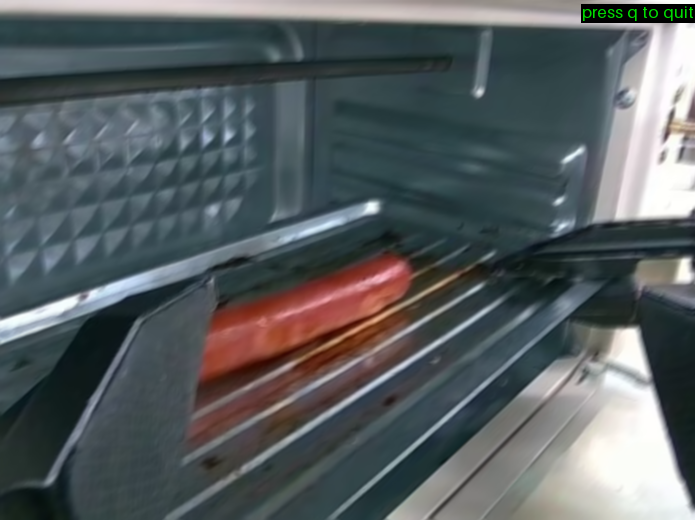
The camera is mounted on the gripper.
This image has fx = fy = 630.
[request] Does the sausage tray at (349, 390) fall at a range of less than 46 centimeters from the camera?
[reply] Yes
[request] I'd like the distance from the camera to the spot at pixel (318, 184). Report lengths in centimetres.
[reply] 41.3 centimeters
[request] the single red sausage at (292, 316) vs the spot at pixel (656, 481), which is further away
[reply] The spot at pixel (656, 481)
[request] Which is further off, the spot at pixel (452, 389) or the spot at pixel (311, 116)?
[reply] The spot at pixel (311, 116)
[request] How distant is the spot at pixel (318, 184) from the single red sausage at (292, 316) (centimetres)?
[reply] 18.0 centimeters
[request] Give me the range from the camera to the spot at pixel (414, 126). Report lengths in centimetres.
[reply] 36.1 centimeters
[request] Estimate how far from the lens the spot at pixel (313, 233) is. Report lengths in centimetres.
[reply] 37.0 centimeters
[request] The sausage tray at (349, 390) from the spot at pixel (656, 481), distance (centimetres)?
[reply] 19.7 centimeters
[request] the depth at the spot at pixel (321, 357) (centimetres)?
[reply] 23.9 centimeters
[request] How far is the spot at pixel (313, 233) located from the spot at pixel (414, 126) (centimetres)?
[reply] 8.6 centimeters
